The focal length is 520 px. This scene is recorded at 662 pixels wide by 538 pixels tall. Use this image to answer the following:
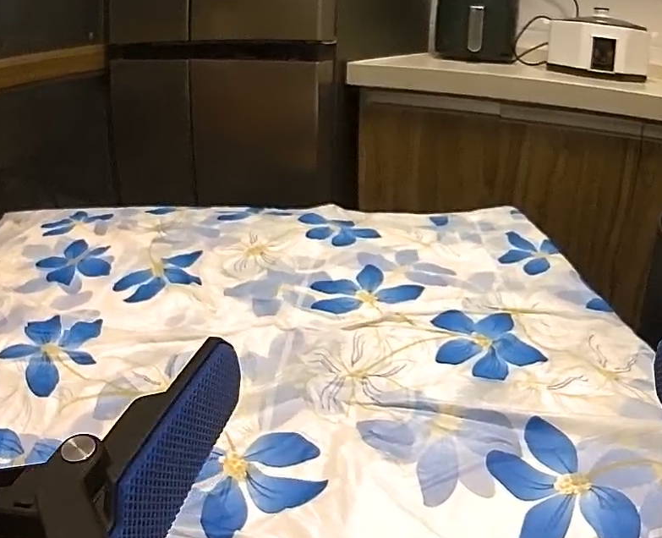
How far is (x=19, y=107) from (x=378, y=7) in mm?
971

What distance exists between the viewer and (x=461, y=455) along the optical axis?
0.303 meters

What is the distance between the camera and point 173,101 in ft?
3.894

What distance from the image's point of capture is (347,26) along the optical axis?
3.361 feet

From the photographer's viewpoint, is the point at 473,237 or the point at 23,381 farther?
the point at 473,237

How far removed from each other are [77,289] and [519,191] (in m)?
0.862

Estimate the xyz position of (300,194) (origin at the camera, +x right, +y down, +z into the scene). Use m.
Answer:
(-0.068, -0.159, 1.122)

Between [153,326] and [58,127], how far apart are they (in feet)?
3.689

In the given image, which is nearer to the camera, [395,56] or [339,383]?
[339,383]

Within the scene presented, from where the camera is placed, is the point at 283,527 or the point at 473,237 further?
the point at 473,237

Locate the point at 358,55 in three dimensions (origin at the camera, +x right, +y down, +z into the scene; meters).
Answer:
(0.051, -0.480, 1.099)

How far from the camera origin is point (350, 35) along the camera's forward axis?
41.30 inches

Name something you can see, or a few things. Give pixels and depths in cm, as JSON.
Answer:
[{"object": "floral tablecloth", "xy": [320, 354], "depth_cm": 39.4}]

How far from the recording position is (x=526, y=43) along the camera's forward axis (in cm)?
128.4

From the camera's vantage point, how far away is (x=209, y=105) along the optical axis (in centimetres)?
113.8

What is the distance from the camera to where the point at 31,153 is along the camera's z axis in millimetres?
1205

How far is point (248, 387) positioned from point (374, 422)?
9.2 centimetres

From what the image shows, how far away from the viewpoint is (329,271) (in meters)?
0.516
